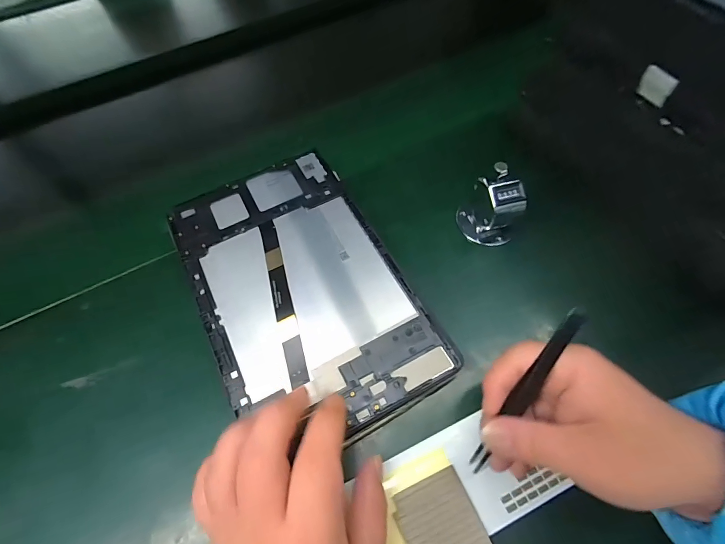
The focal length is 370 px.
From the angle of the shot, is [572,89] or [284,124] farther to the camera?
[284,124]

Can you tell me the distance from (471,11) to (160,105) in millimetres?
731

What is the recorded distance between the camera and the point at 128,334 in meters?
0.447

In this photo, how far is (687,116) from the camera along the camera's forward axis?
237mm

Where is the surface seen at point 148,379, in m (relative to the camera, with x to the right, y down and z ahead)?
(-0.264, 0.133, 0.456)

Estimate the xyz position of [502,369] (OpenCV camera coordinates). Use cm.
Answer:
(8.2, 5.7, 22.2)

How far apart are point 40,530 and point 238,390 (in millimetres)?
262

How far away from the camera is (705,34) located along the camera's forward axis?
0.212 meters

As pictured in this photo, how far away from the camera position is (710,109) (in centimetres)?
22.4

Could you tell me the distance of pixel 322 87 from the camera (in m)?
0.958

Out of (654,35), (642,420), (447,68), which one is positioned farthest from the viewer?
(447,68)

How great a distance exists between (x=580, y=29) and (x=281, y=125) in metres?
0.859

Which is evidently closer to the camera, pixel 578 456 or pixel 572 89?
pixel 578 456

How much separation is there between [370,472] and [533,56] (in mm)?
342

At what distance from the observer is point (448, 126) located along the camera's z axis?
48.4 centimetres

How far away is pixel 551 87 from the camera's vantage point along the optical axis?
315mm

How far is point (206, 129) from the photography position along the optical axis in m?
0.977

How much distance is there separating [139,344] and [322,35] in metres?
0.790

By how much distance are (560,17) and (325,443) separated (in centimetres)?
33.6

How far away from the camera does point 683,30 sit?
22.0cm

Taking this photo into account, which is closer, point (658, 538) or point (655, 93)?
point (658, 538)

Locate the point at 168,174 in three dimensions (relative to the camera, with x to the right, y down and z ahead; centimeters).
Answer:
(-51.1, -25.6, 97.4)

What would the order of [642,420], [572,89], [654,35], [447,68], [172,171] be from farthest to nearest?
[172,171]
[447,68]
[572,89]
[654,35]
[642,420]
